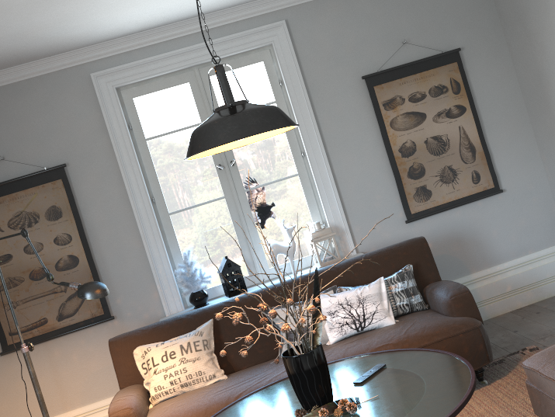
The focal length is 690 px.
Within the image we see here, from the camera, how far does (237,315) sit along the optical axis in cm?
284

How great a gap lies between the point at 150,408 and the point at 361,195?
2.09m

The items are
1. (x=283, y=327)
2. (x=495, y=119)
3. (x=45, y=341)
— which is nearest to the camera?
(x=283, y=327)

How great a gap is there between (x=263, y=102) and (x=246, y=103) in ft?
7.35

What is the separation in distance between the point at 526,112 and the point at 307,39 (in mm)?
1768

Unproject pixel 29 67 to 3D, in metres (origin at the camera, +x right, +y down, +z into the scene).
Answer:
(-1.71, -0.98, 4.78)

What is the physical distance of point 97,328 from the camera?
4.91 metres

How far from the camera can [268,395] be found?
3.36 m

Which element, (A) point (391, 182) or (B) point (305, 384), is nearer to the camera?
(B) point (305, 384)

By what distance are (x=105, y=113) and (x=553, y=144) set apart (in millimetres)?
3227

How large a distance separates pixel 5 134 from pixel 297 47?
2.15 meters

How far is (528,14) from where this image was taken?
4.72 metres

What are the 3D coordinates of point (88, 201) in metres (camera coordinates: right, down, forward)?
(-1.32, -0.05, 4.89)

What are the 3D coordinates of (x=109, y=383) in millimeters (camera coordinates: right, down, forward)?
(-1173, 1222, 4924)

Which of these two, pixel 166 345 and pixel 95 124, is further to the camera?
pixel 95 124

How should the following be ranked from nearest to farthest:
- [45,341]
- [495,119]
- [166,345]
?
[166,345] → [45,341] → [495,119]

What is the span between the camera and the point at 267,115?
272 centimetres

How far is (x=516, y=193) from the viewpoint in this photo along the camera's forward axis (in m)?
5.18

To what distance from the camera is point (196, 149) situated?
2.73 m

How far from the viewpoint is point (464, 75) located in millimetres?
5091

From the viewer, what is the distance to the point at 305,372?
2.86m

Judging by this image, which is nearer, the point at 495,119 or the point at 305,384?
the point at 305,384

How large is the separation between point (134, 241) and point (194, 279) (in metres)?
0.51
